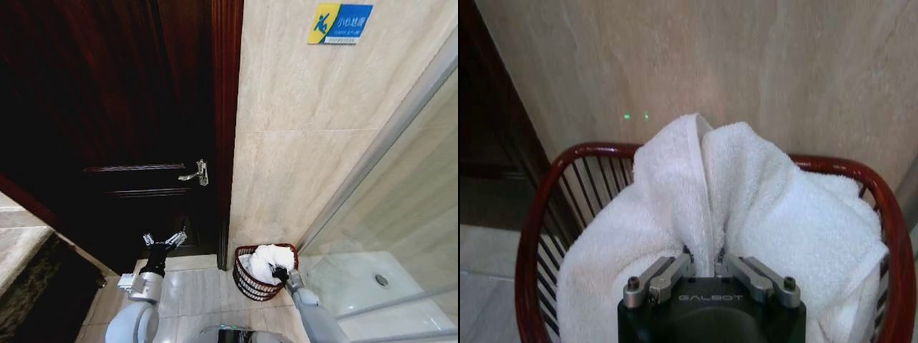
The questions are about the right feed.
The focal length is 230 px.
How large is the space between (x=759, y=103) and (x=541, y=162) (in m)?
0.329

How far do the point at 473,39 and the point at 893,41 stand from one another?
429mm

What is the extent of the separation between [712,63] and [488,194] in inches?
26.98

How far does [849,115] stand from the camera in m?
0.244

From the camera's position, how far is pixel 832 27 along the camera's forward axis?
0.204 metres

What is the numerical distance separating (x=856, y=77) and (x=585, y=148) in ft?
1.053

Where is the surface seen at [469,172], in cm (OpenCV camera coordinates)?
(-55.7, -0.8, 57.8)

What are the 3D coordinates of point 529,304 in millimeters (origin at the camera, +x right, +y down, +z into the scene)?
(-144, 86, 205)

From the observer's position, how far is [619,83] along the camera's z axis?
267 millimetres

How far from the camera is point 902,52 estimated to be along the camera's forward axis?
206mm

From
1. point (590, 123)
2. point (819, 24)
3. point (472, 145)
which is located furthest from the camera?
point (472, 145)

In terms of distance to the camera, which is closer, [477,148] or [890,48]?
[890,48]

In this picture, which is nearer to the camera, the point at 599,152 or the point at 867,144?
the point at 867,144

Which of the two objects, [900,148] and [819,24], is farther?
[900,148]

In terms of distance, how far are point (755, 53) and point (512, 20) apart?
0.854ft

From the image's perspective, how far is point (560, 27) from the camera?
0.243 meters

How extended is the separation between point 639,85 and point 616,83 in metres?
0.027

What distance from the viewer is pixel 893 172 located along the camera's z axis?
0.266 meters

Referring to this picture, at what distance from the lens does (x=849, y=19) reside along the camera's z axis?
0.199 metres

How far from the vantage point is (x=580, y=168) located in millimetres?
330

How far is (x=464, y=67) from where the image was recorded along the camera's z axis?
0.865ft

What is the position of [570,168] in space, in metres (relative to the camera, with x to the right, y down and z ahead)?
(-0.173, -0.009, 0.332)

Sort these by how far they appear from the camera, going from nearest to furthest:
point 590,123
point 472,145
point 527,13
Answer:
point 527,13 < point 590,123 < point 472,145
